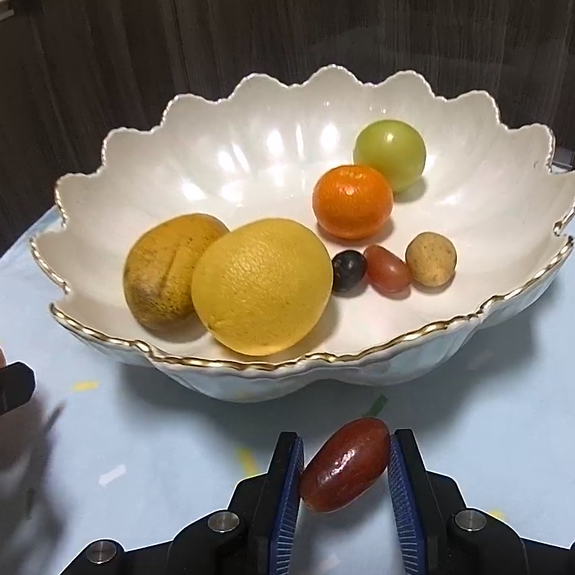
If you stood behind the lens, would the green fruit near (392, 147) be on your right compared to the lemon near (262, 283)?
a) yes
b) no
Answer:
a
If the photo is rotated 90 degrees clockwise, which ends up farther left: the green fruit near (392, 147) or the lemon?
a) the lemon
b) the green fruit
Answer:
a
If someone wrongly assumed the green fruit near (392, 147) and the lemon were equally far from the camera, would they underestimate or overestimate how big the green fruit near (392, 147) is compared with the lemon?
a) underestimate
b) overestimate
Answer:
a
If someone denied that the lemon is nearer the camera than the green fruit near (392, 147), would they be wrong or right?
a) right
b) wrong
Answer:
b
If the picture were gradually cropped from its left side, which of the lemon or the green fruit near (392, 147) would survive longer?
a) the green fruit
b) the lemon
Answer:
a
